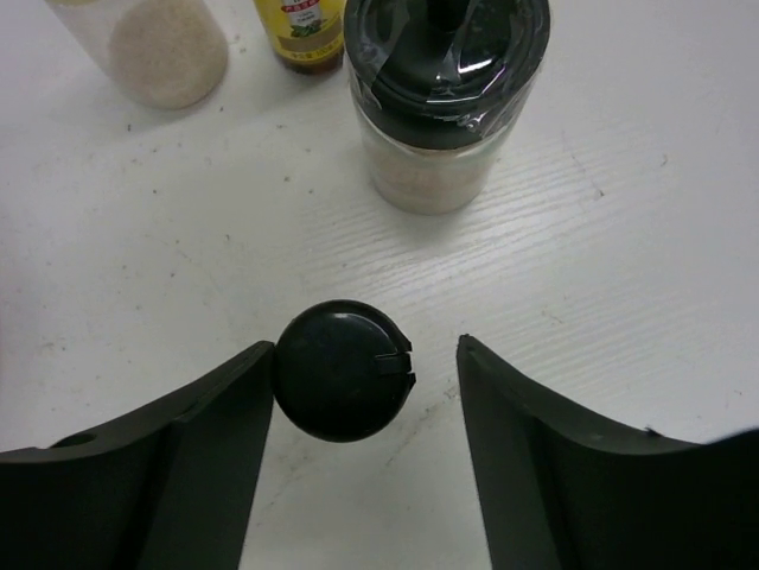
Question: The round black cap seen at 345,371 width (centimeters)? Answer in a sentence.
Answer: Edge to edge, the round black cap seen at 345,371 spans 4.0cm.

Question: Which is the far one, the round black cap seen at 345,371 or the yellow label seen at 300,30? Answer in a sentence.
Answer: Comparing the round black cap seen at 345,371 with the yellow label seen at 300,30, the object at greater depth is the yellow label.

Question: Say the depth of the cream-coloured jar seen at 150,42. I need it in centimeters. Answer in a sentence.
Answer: Along the camera's viewing axis, the cream-coloured jar seen at 150,42 is 20.9cm out.

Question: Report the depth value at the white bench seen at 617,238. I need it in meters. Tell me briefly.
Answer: The white bench seen at 617,238 sits 0.236m from the camera.

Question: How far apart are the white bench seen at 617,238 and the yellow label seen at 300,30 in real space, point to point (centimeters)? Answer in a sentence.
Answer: A straight line from the white bench seen at 617,238 to the yellow label seen at 300,30 would be 18.4cm long.

